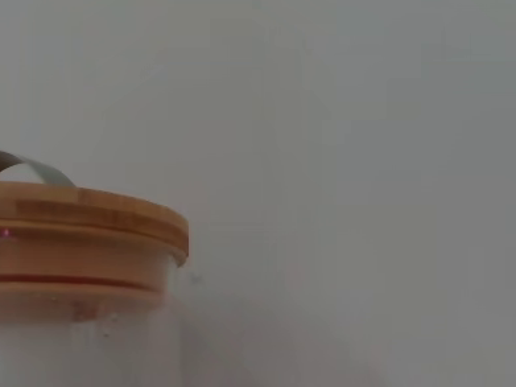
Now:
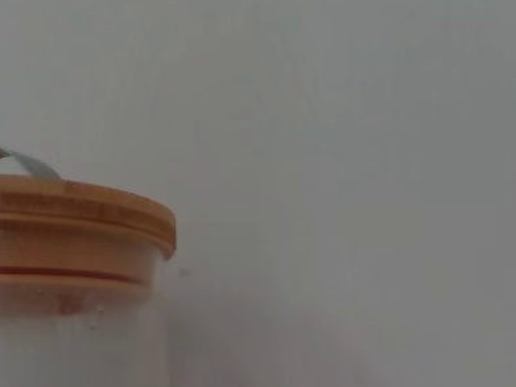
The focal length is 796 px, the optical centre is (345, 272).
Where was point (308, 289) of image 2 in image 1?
[321, 296]
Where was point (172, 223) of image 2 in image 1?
[185, 230]
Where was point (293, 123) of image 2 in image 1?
[306, 129]
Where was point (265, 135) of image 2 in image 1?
[278, 141]
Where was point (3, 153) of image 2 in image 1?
[16, 160]
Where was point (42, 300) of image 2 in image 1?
[56, 308]
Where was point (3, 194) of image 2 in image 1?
[17, 202]
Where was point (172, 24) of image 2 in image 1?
[184, 31]
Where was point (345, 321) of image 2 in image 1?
[358, 328]
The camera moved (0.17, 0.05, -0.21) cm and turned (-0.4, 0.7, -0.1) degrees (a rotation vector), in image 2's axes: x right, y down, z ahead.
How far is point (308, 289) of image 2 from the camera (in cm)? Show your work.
In image 1: (321, 296)
Lens distortion: small
With the camera's turn undone = (321, 296) rotated by (0.4, -0.7, 0.1) degrees = (311, 290)
Disparity in x = 311 − 308 = 3 px, too small to triangulate
Estimated depth ≈ 39.2 cm
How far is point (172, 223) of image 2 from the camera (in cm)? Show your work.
In image 1: (185, 230)
Lens distortion: small
With the camera's turn undone = (185, 230) rotated by (0.4, -0.7, 0.1) degrees = (175, 224)
Disparity in x = 175 − 172 = 3 px, too small to triangulate
Estimated depth ≈ 32.7 cm
